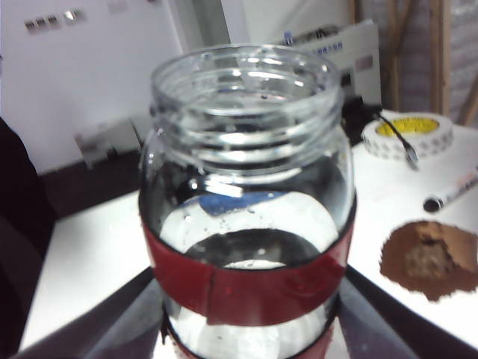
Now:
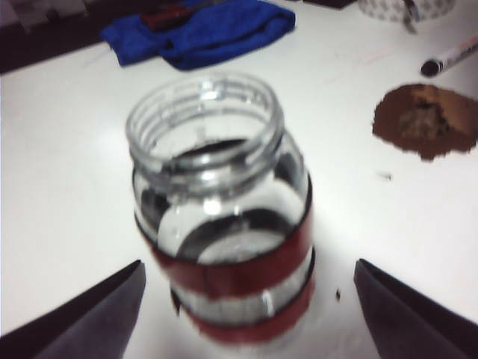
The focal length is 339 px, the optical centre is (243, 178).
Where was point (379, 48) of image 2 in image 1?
[384, 186]
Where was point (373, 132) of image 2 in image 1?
[381, 272]
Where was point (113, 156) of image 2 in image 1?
hidden
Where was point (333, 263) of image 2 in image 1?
out of view
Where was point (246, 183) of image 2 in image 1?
moved
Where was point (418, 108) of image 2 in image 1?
[424, 245]
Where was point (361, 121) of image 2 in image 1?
[370, 260]
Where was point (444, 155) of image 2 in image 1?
[449, 295]
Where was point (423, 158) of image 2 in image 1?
[428, 300]
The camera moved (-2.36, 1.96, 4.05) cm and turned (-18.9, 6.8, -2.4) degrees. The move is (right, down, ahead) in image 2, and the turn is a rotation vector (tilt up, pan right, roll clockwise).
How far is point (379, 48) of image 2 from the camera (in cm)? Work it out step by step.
In image 1: (384, 186)
Lens distortion: small
With the camera's turn undone = (384, 186) rotated by (18.9, -6.8, 2.4) degrees = (346, 78)
Shift in x = 346 - 379 = -33 px
Pixels from centre = 346 - 243 = 103 px
Depth = (focal length * move right - pixels from centre * move ahead) / shift = (339 * (-2.36) - 103 * 4.05) / (-33) = (-800.04 - 417.15) / (-33) = -1217.19 / (-33) = 36.9 cm
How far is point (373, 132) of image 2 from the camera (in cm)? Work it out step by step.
In image 1: (381, 272)
Lens distortion: small
With the camera's turn undone = (381, 272) rotated by (18.9, -6.8, 2.4) degrees = (330, 161)
Shift in x = 330 - 373 = -43 px
Pixels from centre = 330 - 243 = 87 px
Depth = (focal length * move right - pixels from centre * move ahead) / shift = (339 * (-2.36) - 87 * 4.05) / (-43) = (-800.04 - 352.35) / (-43) = -1152.39 / (-43) = 26.8 cm
